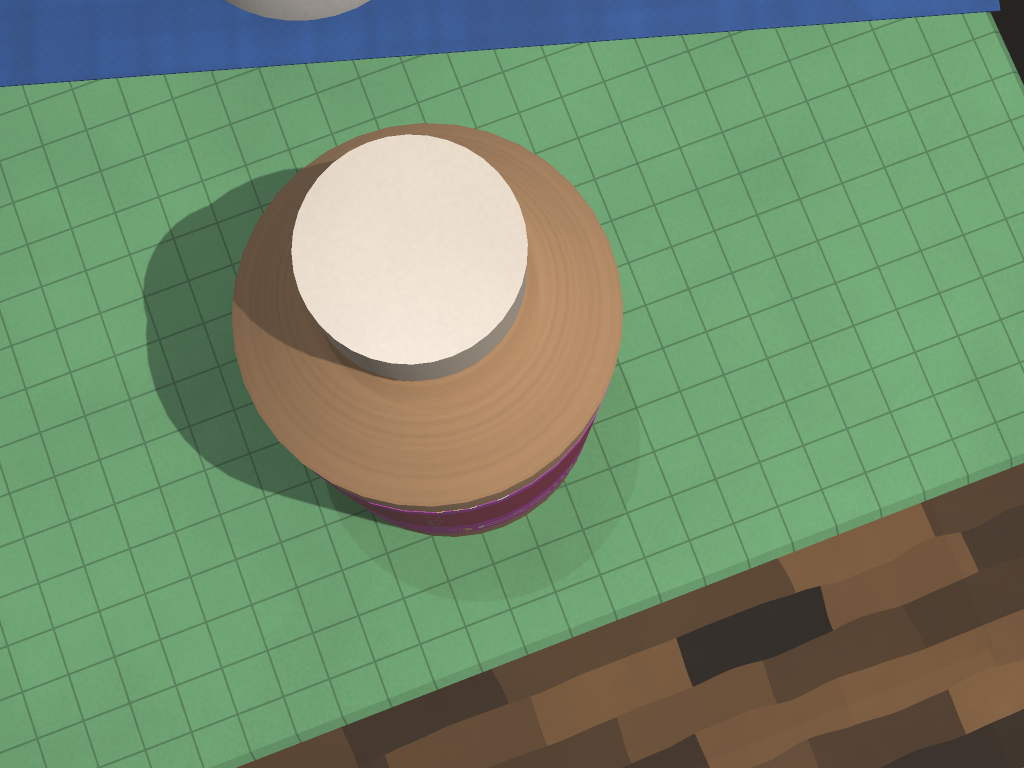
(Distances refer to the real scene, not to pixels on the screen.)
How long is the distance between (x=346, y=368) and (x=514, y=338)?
2.3 centimetres

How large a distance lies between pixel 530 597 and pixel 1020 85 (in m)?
0.156

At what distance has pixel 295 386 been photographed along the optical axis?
209mm

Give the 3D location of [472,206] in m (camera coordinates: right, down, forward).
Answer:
(-0.005, -0.023, 0.184)

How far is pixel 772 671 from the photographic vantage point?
96.9 cm

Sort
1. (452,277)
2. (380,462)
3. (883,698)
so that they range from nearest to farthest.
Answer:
(452,277)
(380,462)
(883,698)

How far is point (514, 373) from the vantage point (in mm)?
202

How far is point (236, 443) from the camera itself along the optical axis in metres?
0.306

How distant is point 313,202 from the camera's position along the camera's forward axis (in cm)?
18.4

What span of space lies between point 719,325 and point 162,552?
127 millimetres

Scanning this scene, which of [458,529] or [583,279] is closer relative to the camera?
[583,279]

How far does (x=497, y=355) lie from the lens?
0.198m

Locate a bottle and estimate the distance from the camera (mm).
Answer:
[430, 325], 182 mm

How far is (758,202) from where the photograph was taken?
314mm

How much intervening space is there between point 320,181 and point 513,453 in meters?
0.052

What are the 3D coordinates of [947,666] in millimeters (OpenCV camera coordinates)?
(292, 190, 970)

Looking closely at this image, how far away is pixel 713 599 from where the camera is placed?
38.46 inches

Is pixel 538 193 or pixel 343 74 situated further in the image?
pixel 343 74
